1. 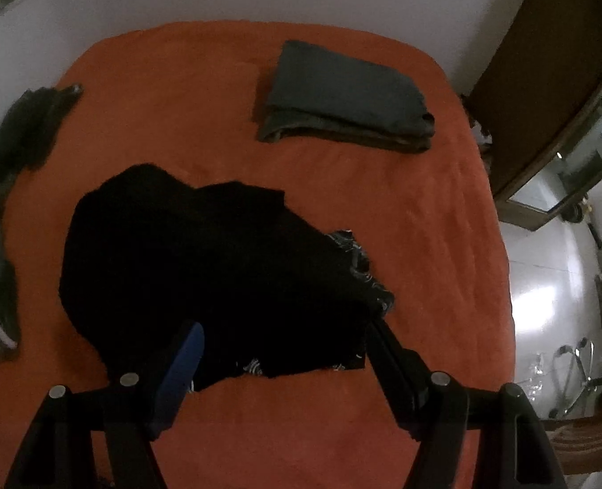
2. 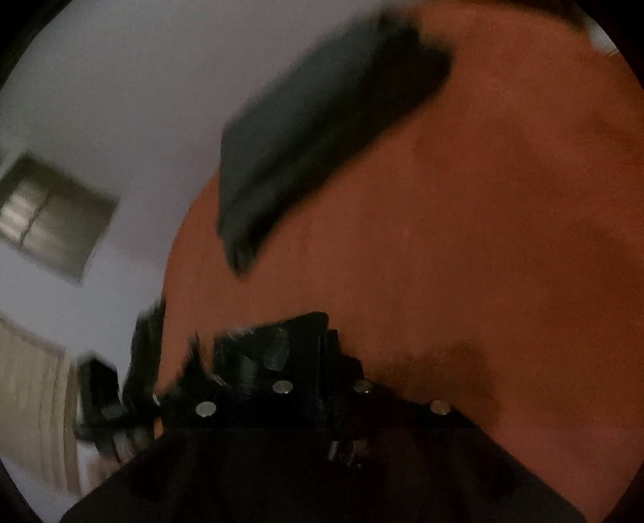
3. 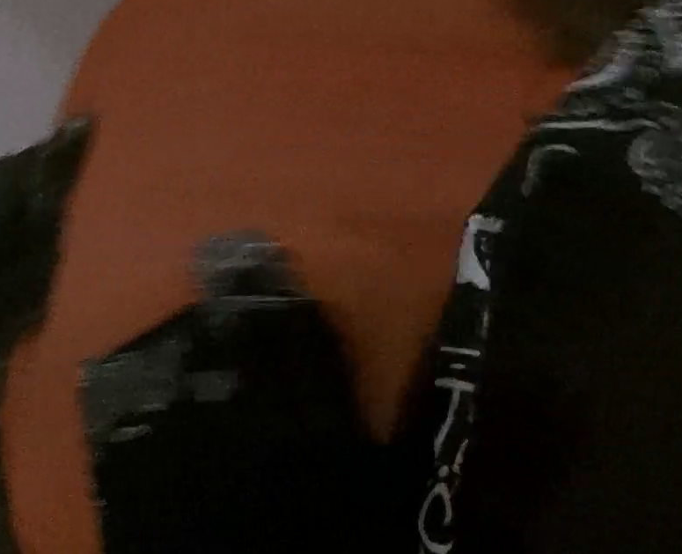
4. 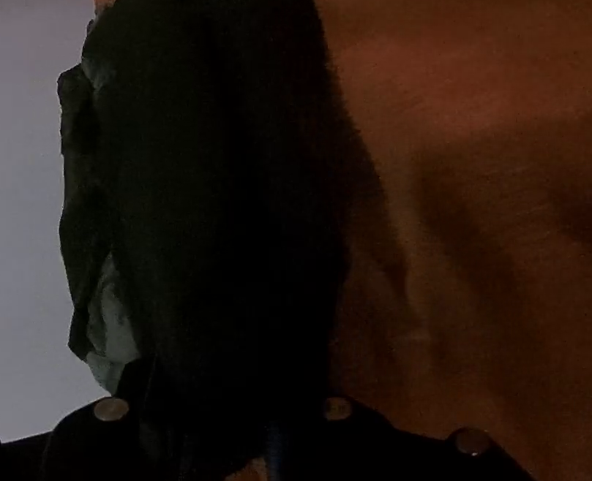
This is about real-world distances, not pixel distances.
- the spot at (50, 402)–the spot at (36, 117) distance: 59.3 centimetres
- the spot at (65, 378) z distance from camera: 75.9 centimetres
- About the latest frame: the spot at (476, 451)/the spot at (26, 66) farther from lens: the spot at (26, 66)
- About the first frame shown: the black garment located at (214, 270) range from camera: 34.8 centimetres
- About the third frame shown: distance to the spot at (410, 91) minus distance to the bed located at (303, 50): -9.0 centimetres
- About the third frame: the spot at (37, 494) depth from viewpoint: 43.2 centimetres
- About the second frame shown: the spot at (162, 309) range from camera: 73.7 centimetres
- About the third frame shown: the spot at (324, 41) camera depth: 40.5 centimetres
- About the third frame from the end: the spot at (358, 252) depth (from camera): 17.9 centimetres
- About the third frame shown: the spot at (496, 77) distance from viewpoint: 29.0 centimetres
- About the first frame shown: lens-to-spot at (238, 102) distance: 56.6 centimetres
